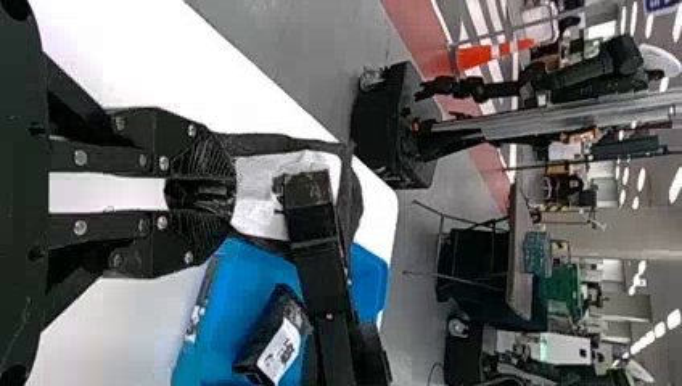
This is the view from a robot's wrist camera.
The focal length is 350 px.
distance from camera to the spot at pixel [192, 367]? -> It's roughly 32 centimetres from the lens.
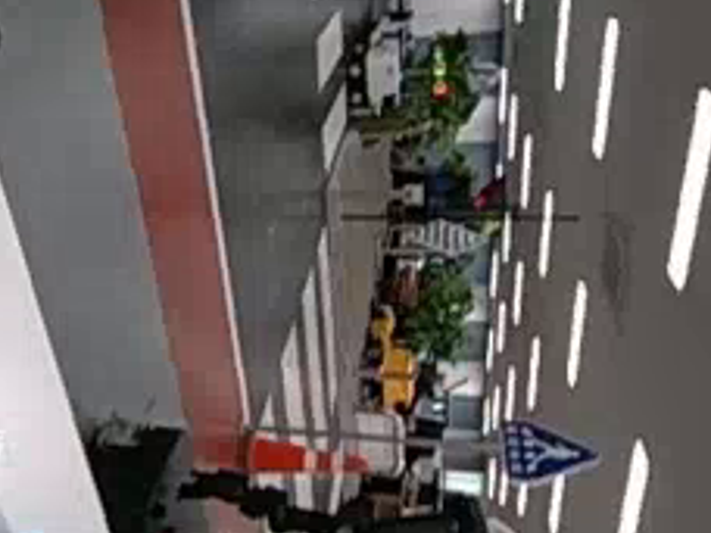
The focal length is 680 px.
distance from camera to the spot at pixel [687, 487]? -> It's roughly 470 centimetres from the lens.
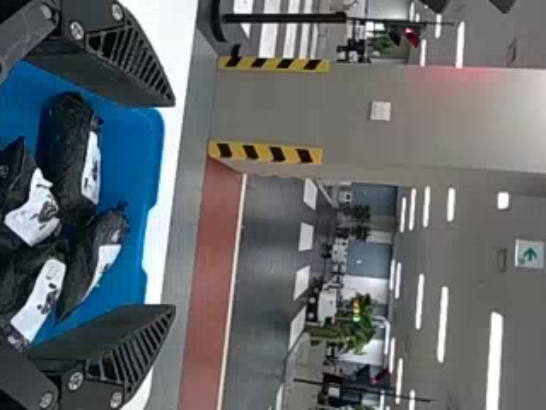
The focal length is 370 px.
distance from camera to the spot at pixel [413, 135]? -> It's roughly 230 centimetres from the lens.
